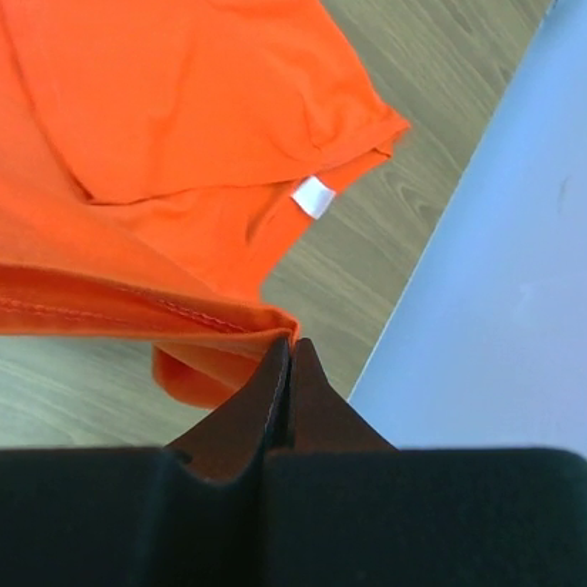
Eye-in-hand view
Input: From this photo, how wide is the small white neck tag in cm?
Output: 3 centimetres
